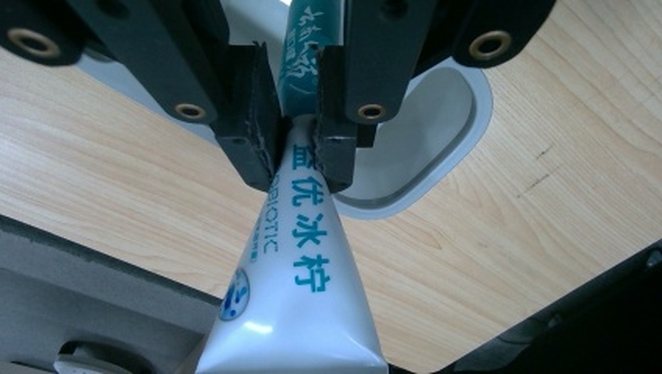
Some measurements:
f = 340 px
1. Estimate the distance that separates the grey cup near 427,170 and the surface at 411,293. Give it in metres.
Approximately 0.246 metres.
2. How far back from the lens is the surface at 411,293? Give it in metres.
Estimated at 0.351 metres.
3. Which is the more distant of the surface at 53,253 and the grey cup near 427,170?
The surface at 53,253 is further.
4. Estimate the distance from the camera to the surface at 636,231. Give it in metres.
It's about 0.305 metres away.
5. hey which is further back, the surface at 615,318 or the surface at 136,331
That would be the surface at 136,331.
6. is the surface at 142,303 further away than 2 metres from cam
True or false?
False.
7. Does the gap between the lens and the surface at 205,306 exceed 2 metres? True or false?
False.
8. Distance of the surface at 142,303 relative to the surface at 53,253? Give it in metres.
Roughly 0.343 metres in a straight line.
